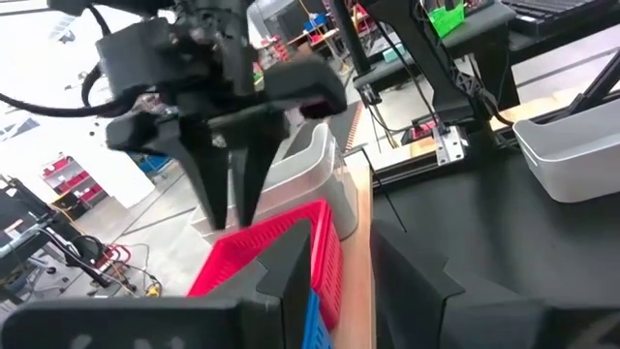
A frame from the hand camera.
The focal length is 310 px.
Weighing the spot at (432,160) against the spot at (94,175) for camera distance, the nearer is the spot at (432,160).
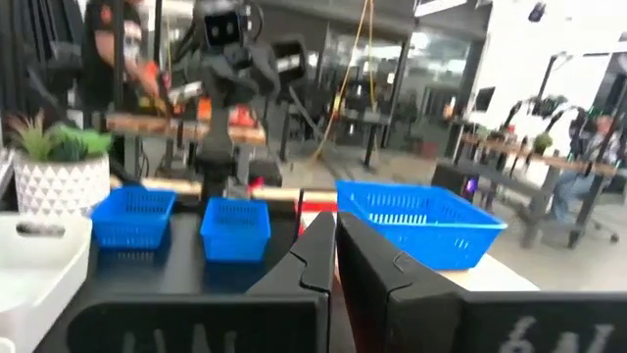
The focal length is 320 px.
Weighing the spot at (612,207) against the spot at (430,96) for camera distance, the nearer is the spot at (612,207).
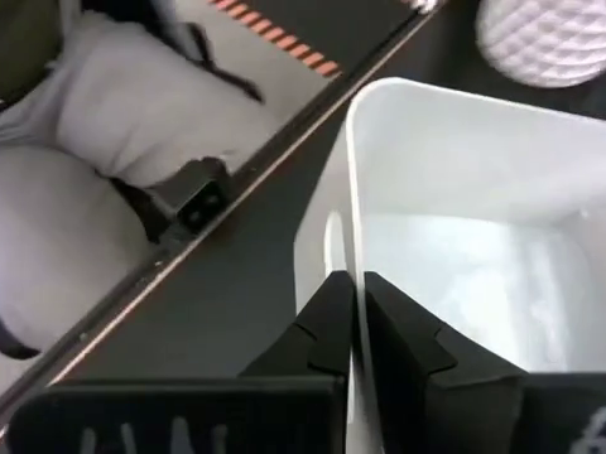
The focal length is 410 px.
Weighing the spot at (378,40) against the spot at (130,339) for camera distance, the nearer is the spot at (130,339).
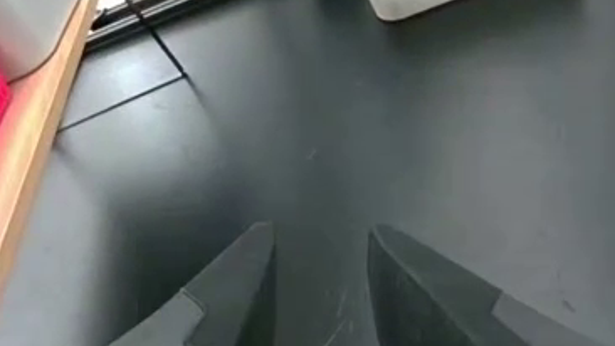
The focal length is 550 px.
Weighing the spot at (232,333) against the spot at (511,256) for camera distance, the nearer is the spot at (232,333).
